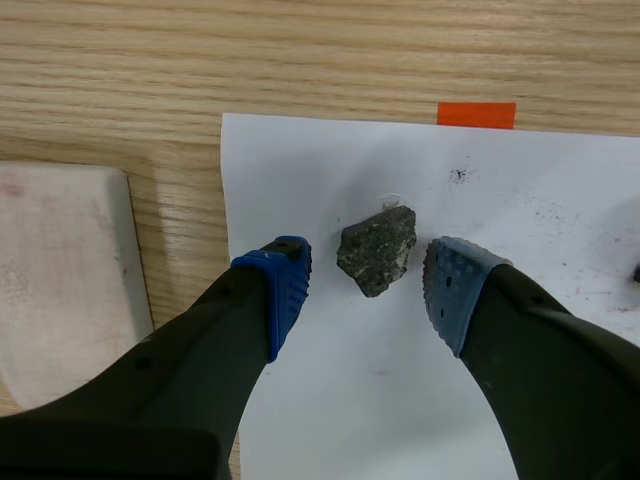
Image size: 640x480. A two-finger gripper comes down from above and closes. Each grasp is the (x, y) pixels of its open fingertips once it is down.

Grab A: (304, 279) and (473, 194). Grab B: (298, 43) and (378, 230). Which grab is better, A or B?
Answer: A

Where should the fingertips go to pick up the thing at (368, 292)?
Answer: [[302, 242], [450, 238]]

